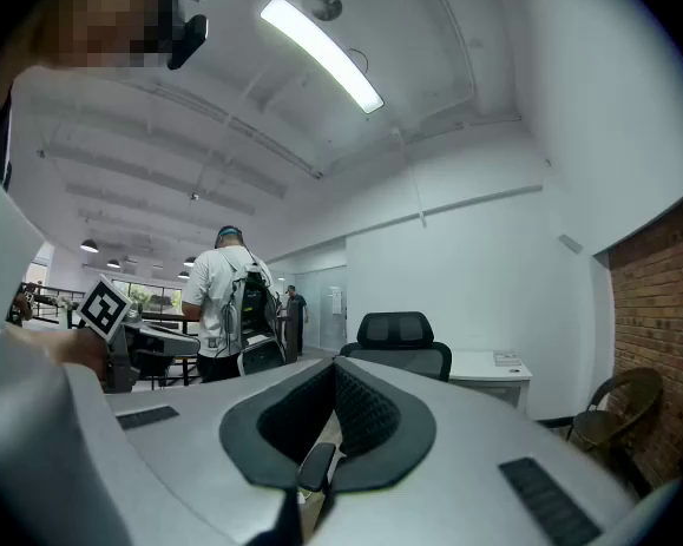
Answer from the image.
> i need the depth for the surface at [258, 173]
3029 millimeters.
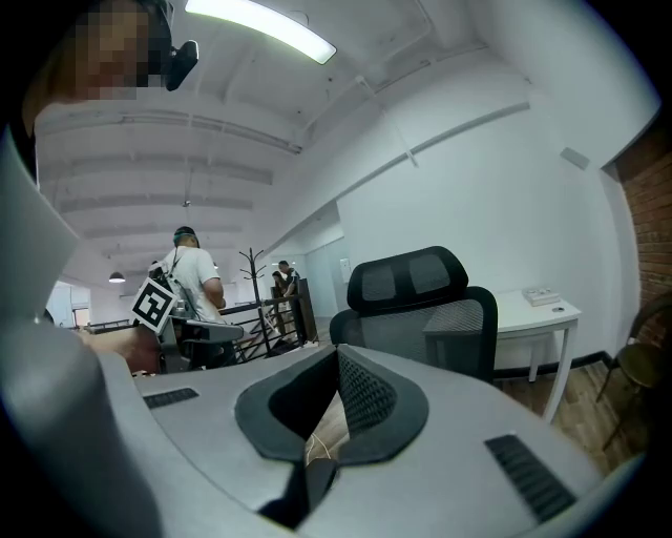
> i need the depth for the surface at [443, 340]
400 millimeters.
